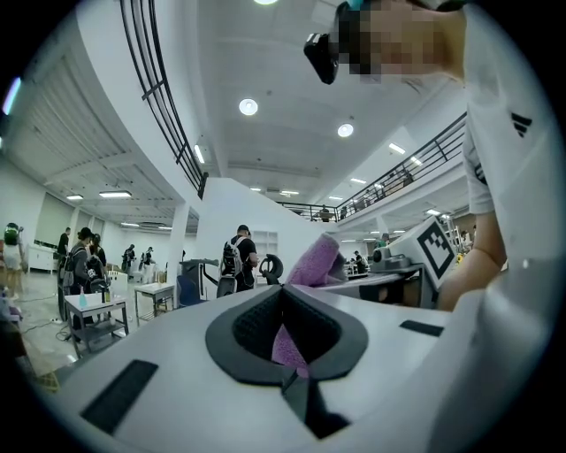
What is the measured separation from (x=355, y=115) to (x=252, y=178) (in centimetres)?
522.1

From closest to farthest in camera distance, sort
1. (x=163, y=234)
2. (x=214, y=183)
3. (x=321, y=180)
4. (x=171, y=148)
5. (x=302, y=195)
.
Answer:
(x=171, y=148), (x=214, y=183), (x=163, y=234), (x=321, y=180), (x=302, y=195)

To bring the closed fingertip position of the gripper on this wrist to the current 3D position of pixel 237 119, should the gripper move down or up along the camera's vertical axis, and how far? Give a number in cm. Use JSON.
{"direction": "up", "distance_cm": 334.7}

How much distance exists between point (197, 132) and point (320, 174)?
17.792ft

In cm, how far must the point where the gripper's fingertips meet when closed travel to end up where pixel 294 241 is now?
335.9

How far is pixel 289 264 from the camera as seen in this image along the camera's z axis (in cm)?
319.5

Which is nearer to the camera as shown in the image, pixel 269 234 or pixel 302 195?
pixel 269 234

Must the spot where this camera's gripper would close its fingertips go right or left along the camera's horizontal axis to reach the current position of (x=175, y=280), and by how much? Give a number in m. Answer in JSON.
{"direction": "left", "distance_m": 1.872}

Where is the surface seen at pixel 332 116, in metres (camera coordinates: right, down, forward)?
(1.530, -3.319, 3.284)

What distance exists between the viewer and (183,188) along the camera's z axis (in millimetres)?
2125

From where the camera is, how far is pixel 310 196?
822.1cm

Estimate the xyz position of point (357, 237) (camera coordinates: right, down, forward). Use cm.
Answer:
(415.7, 73.0, 674.4)

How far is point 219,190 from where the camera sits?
132.52 inches

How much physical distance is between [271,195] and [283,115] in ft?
15.642

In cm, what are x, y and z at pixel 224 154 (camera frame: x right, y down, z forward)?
(-231.0, -279.4, 471.3)

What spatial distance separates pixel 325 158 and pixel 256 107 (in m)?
3.577

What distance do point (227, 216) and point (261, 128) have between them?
312.8 cm

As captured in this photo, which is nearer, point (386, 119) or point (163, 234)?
point (386, 119)

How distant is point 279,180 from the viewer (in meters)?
6.785

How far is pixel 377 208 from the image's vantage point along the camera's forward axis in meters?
3.553

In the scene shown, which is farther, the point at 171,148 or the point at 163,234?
the point at 163,234

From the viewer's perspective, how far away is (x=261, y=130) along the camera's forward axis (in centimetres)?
392.2

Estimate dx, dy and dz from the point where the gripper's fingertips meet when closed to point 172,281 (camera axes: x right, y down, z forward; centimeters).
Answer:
(-193.8, 95.6, 172.5)

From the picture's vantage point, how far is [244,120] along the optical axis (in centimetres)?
350.4

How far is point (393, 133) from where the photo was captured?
10.902ft

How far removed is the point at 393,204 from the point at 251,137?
5035mm

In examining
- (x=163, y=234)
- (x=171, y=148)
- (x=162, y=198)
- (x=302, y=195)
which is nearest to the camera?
(x=171, y=148)
